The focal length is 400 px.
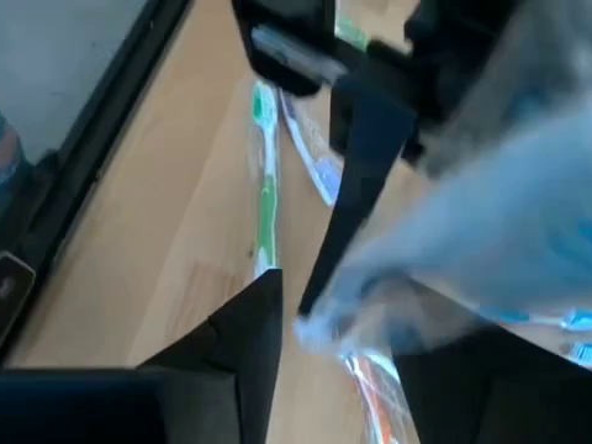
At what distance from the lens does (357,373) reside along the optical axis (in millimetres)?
240

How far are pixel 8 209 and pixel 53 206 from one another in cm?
4.1

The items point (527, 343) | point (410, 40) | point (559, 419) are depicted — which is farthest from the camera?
point (410, 40)

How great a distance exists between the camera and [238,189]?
25.8 cm

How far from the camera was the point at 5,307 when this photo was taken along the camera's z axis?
0.18 m

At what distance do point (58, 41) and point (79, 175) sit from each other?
1.11 meters

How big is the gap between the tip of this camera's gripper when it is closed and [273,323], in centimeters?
3.2

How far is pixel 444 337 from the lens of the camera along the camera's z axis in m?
0.07

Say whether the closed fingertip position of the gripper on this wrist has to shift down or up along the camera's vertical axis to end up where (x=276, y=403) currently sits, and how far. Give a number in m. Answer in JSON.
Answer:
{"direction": "down", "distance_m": 0.084}

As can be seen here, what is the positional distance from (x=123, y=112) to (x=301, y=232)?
0.13 m

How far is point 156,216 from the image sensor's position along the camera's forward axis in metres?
0.24

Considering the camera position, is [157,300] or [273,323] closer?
[273,323]

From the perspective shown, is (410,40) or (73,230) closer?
(410,40)

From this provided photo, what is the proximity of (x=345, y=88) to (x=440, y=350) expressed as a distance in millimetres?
86

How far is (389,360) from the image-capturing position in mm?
241

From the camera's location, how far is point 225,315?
77 mm

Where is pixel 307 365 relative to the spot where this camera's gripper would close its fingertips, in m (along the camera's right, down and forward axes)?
(-0.005, 0.067, 0.129)

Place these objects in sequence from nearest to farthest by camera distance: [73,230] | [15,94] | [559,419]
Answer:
1. [559,419]
2. [73,230]
3. [15,94]

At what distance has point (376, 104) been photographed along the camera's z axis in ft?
0.41

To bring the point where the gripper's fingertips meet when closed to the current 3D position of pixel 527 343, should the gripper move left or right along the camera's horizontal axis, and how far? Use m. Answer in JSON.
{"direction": "right", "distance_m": 0.027}

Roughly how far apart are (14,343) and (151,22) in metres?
0.21

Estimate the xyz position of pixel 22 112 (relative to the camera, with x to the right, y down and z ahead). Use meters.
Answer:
(-0.684, -0.273, 1.004)

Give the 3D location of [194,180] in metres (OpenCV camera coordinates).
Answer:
(-0.063, -0.026, 0.251)

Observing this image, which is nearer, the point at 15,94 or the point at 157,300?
the point at 157,300

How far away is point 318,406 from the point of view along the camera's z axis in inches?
9.16

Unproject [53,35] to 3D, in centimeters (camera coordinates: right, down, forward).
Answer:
(-66.0, -50.9, 108.9)

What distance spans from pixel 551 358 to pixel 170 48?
28.4 cm
